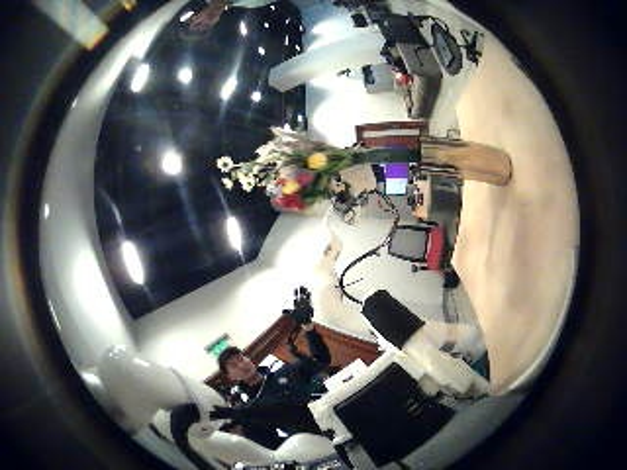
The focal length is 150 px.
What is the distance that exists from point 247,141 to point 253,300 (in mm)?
3105

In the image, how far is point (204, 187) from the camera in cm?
223.7

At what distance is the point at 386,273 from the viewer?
1903mm

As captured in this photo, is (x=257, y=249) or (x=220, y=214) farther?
(x=257, y=249)

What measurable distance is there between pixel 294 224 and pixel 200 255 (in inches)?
81.77

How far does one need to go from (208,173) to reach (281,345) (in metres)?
2.987

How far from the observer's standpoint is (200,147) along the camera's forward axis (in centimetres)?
196.2

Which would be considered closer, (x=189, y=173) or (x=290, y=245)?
(x=189, y=173)

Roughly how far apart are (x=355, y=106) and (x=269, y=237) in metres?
3.990

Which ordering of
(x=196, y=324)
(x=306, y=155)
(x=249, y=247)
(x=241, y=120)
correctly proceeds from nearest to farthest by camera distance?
(x=306, y=155) < (x=196, y=324) < (x=241, y=120) < (x=249, y=247)

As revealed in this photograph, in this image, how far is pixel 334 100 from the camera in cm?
314.3

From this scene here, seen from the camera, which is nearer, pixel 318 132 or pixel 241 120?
pixel 241 120

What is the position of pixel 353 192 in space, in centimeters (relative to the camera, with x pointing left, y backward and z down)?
(-13.9, -44.0, -11.8)

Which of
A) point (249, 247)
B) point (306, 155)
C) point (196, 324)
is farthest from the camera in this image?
point (249, 247)

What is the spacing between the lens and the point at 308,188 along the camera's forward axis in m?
0.346

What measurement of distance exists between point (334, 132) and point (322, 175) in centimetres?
411.9

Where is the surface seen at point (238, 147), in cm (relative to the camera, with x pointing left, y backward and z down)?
(139.7, -257.0, -167.1)

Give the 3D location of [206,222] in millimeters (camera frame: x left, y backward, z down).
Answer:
(1866, -2426, -171)

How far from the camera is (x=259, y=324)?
6.343 ft

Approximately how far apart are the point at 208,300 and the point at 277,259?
159.5 cm

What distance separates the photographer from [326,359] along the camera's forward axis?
26.64 inches

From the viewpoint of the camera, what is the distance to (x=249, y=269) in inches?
124.19

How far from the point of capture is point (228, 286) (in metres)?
2.630
